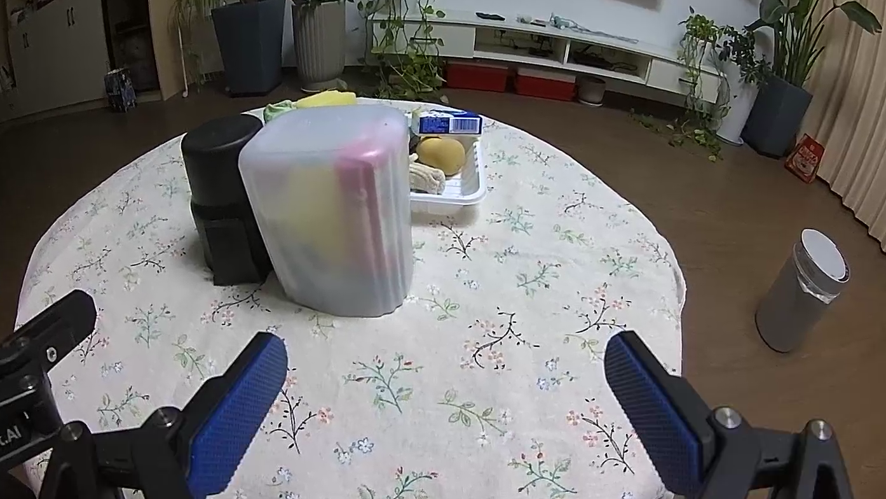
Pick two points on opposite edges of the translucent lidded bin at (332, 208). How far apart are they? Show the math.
Actual size ≈ 14.8 cm
Edge pixels: (322, 106), (329, 314)
Apparent size = √((329 − 322)² + (314 − 106)²) = 208 px
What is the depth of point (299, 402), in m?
0.212
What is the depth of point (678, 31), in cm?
185.9
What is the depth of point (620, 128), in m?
1.816
